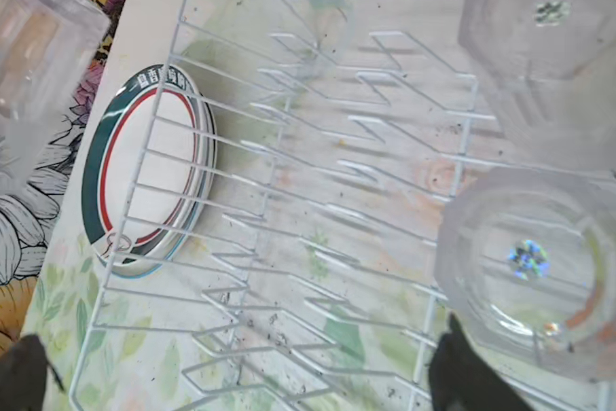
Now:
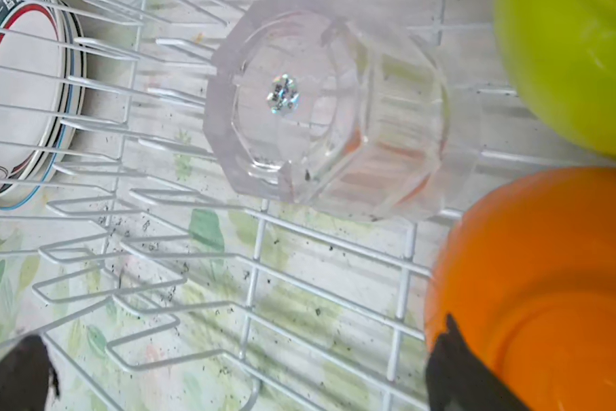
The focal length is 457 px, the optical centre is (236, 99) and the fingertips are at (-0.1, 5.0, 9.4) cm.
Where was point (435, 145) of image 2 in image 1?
out of view
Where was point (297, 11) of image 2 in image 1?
[546, 188]
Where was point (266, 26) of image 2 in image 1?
[506, 192]
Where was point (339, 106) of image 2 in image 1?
[598, 287]
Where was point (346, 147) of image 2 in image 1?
[608, 328]
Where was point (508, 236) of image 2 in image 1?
out of view
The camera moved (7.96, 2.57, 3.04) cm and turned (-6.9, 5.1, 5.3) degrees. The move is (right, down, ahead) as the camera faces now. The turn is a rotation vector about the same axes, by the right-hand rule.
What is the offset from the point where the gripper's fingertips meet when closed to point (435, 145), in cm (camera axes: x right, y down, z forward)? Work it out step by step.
Same point in image 1: out of view, so can't triangulate
Depth by eye ≈ 16.0 cm
Right of the camera = (x - centre x) · depth / focal length = (435 - 236) · 16.0 / 457 = 7.0 cm
Down from the camera = (y - centre y) · depth / focal length = (145 - 99) · 16.0 / 457 = 1.6 cm
From the fingertips = (right, down, depth) - fingertips = (7.0, 1.6, 16.0) - (-0.1, 5.0, 9.4) = (7.1, -3.4, 6.6) cm
Would closing now pinch that exact spot? no
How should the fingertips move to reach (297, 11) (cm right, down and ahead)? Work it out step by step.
Same point in image 1: (546, 188)
Lens distortion: small
Corrected for the turn = (546, 188) rotated by (6.9, -5.1, -5.3) degrees = (491, 104)
Disparity in x = 491 - 297 = 194 px
Pixels from centre = 491 - 236 = 255 px
Depth = (focal length · move right - pixels from centre · move ahead) / disparity = (457 · 7.96 - 255 · 3.04) / 194 = (3637.72 - 775.2) / 194 = 2862.52 / 194 = 14.8 cm
Right of the camera ≈ 2.0 cm
Down from the camera ≈ -2.6 cm
From the fingertips = (right, down, depth) - fingertips = (2.0, -2.6, 14.8) - (-0.1, 5.0, 9.4) = (2.1, -7.6, 5.4) cm
Would closing now pinch that exact spot? no
